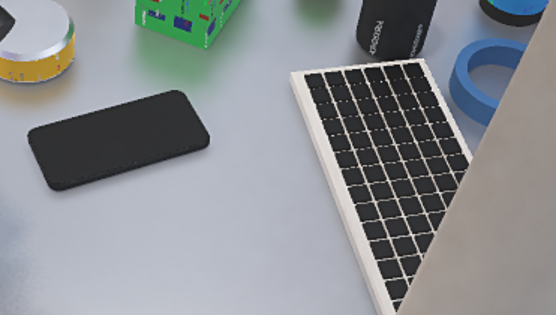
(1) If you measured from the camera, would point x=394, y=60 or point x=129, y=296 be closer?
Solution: Point x=129, y=296.
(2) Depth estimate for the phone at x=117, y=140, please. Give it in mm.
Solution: 852mm.
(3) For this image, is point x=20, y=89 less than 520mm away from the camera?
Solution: No.
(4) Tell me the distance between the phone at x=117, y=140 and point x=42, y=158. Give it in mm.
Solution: 65mm.
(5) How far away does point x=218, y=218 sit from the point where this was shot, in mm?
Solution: 820mm.
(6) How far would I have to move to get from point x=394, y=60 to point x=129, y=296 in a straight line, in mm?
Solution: 359mm.
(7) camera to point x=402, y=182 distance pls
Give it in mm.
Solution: 847mm.
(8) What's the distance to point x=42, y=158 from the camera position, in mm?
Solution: 829mm.
